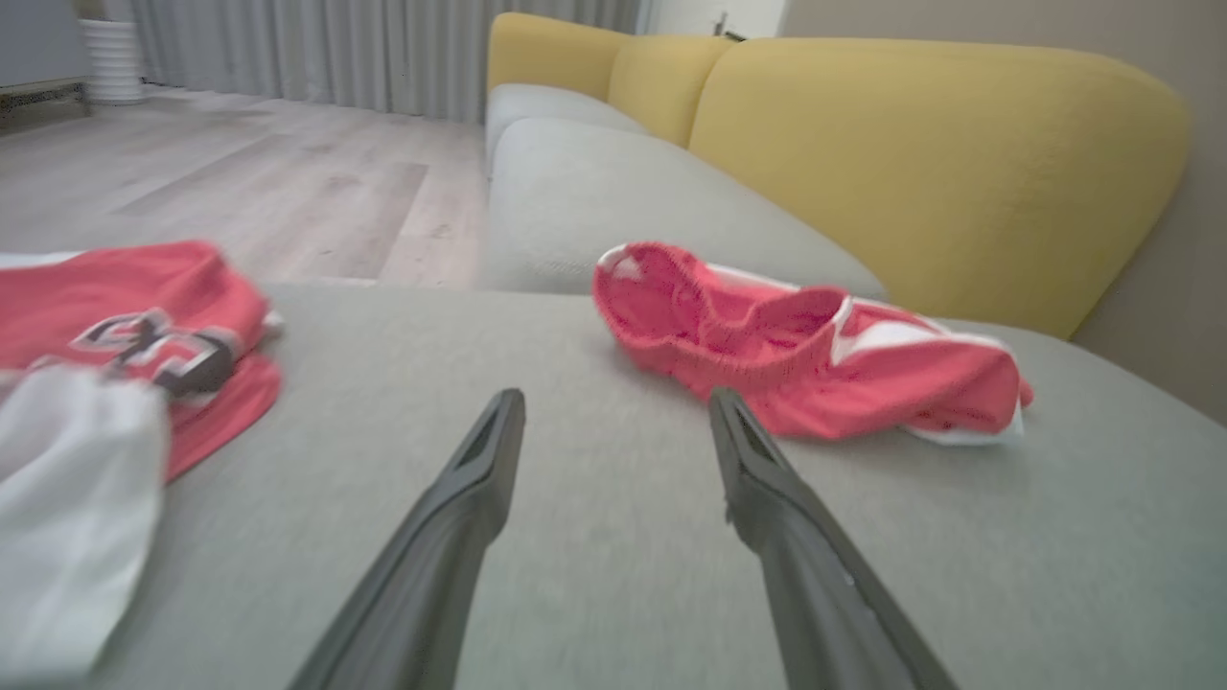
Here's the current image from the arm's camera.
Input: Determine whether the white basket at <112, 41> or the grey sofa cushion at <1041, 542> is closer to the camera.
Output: The grey sofa cushion.
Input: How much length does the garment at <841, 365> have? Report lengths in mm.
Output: About 224 mm.
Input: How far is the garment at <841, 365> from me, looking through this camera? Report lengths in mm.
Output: About 245 mm.
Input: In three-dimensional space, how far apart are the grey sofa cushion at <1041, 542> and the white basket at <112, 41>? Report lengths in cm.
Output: About 342.1 cm.
